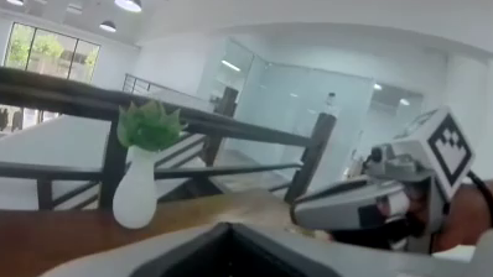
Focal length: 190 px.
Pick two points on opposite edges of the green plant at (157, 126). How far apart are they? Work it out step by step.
True size: about 13.0 cm
Edge pixels: (119, 120), (181, 130)
Apparent size = sqrt((181 - 119)^2 + (130 - 120)^2) = 63 px
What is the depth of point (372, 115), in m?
3.325
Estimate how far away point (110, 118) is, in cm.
43.8
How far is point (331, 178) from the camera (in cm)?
321.6
